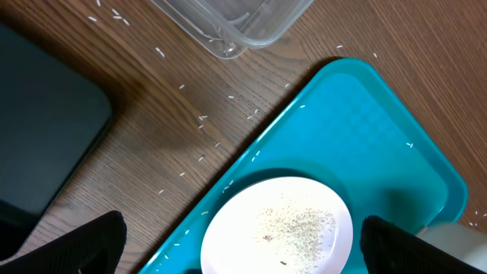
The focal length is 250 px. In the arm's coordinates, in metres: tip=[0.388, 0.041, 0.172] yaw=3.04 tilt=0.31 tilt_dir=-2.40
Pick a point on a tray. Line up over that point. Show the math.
Tray: pixel (345, 139)
Going straight down, the gripper lands at: (208, 132)
Gap right in the picture ≈ 0.163 m
Gap up in the picture ≈ -0.013 m
Picture right, in the arm's axes = (cos(yaw), sin(yaw)) = (cos(3.04), sin(3.04)) = (-0.995, 0.101)
Picture up, in the arm's axes = (-sin(yaw), cos(yaw)) = (-0.101, -0.995)
Move = gap right × picture right + gap up × picture up = 0.163 × (-0.995, 0.101) + (-0.013) × (-0.101, -0.995) = (-0.161, 0.029) m
New position = tip + move = (0.388, 0.041) + (-0.161, 0.029) = (0.227, 0.070) m
Length of the move = √((-0.161)² + 0.029²) = 0.164 m
Lined up before the move (within 0.02 m)? 0.164 ≥ 0.02, so no
